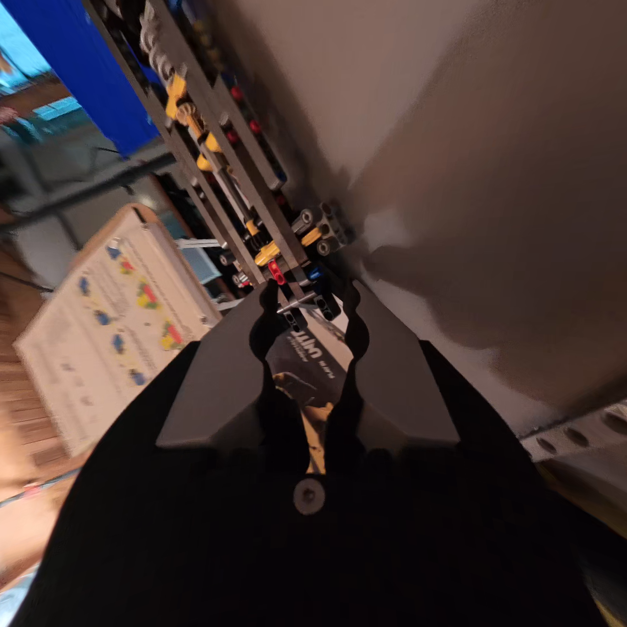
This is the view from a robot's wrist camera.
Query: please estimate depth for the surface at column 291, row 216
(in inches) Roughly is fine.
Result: 6 in
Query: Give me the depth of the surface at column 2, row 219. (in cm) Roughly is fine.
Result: 375 cm
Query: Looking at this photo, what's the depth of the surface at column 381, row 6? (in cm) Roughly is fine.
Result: 6 cm
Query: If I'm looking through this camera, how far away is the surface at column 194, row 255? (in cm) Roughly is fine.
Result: 145 cm
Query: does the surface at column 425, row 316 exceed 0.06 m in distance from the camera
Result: yes
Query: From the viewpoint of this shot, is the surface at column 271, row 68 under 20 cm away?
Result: yes
